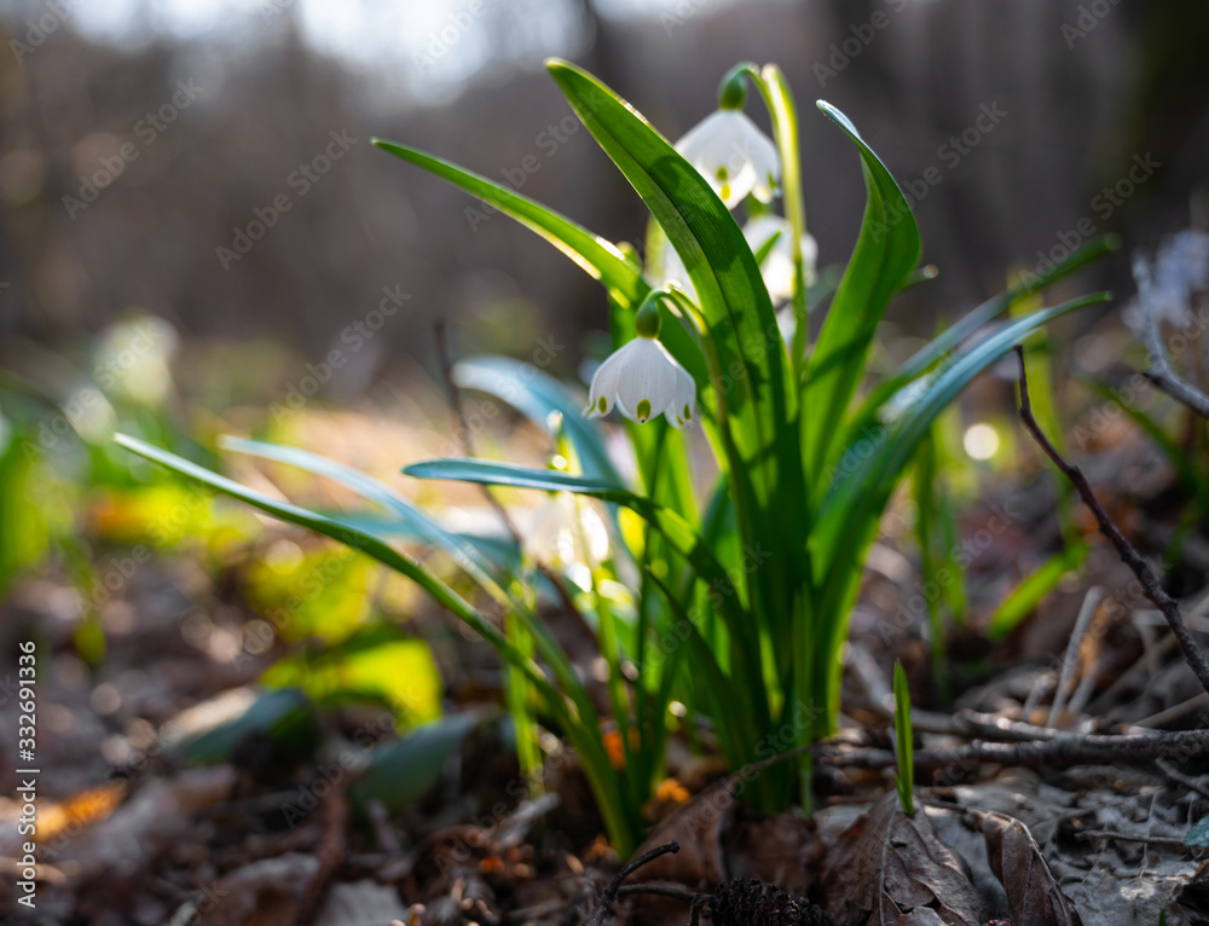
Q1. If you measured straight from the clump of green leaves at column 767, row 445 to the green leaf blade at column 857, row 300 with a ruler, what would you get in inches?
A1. 1.7in.

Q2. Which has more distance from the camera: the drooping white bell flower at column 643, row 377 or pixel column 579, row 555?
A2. Pixel column 579, row 555.

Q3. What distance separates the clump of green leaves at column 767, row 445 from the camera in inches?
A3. 9.9in.

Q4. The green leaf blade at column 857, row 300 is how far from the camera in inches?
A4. 10.2in.

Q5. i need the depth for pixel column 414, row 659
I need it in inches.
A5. 14.7in.

